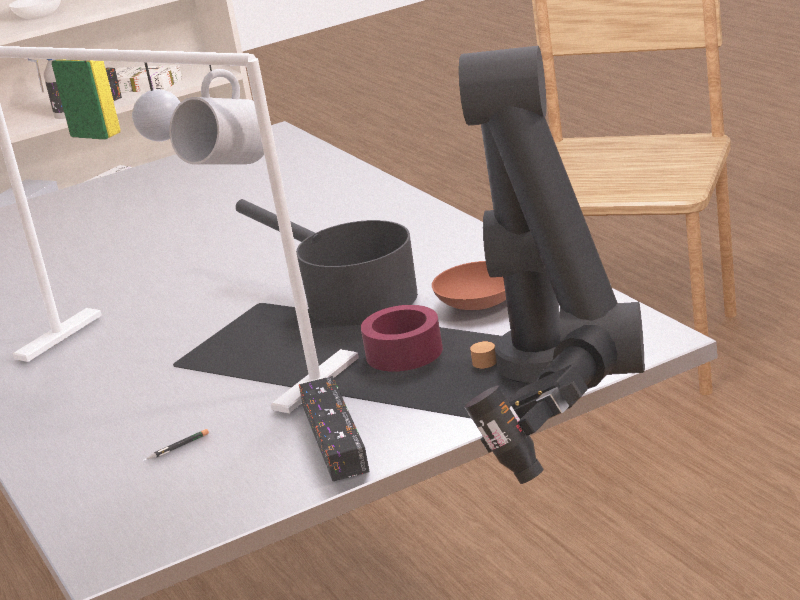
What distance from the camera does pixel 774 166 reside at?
4.480 meters

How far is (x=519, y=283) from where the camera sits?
1915 millimetres

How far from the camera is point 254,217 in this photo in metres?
2.355

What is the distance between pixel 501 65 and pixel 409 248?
0.481 m

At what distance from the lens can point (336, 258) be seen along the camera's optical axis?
2316mm

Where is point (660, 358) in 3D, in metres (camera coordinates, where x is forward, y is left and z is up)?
(1.963, -0.338, -0.076)

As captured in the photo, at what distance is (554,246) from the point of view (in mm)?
1794

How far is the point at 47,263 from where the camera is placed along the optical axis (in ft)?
8.584

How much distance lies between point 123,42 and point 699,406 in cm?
169.8

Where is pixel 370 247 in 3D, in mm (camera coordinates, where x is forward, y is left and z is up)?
(2316, 45, 80)

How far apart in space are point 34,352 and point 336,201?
0.652m

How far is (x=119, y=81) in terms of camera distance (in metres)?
3.703

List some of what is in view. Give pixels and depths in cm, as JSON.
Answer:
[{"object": "bowl", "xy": [469, 287], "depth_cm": 224.0}, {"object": "box", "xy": [334, 429], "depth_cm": 185.0}]

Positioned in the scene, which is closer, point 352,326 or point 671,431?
point 352,326

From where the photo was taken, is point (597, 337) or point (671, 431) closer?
point (597, 337)

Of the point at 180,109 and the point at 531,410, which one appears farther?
the point at 180,109

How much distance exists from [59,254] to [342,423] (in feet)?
3.194

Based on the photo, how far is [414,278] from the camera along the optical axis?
7.337 ft
